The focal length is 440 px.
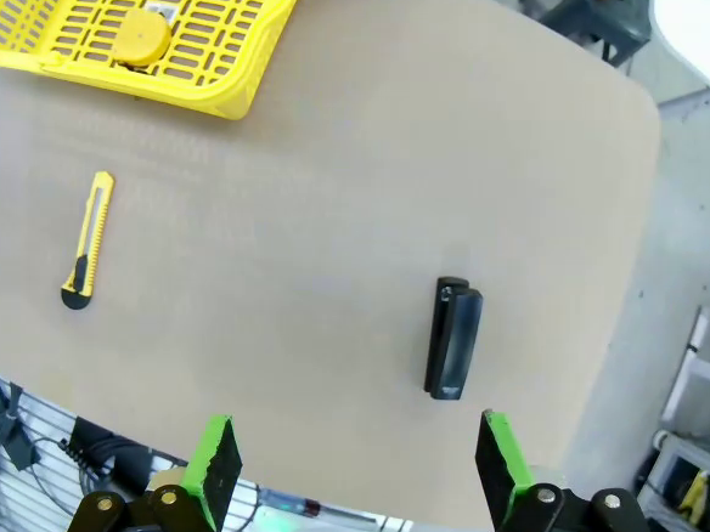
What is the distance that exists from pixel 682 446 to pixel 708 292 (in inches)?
26.82

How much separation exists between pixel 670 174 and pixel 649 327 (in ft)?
2.046

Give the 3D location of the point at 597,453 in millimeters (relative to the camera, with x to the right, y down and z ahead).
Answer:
(971, 737, 1462)

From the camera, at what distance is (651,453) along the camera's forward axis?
4.899 feet

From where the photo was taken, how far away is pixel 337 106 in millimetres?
414

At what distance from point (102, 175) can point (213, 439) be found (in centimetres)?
37.4

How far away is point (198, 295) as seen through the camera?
16.25 inches

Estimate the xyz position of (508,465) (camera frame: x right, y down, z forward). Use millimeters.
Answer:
(39, 50, 98)

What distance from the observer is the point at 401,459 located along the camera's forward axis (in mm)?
443

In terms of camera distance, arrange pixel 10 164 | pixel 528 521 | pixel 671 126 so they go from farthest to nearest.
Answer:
1. pixel 671 126
2. pixel 10 164
3. pixel 528 521

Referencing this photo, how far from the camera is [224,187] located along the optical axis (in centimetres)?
40.9

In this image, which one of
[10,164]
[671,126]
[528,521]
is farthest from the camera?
[671,126]

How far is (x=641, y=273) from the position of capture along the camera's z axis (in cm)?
144.0

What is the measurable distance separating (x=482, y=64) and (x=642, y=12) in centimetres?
103.0

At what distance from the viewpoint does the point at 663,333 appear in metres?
1.463

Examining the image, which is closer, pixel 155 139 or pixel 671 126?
pixel 155 139

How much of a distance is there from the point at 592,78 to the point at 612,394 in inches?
56.13

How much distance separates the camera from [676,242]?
145.4 cm

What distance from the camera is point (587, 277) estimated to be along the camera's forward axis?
1.484ft

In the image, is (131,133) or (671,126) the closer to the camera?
(131,133)

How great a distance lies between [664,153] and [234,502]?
6.068 ft

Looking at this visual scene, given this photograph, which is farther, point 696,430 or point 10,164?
point 696,430

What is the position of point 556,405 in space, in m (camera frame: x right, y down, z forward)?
(0.234, 0.159, 0.458)
